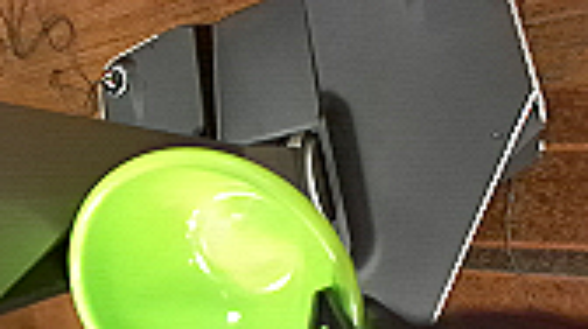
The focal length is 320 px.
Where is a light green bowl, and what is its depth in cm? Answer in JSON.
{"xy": [211, 246], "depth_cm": 16.3}
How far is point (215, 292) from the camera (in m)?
0.164
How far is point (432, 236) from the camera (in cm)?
34.9
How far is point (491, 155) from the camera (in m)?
0.333
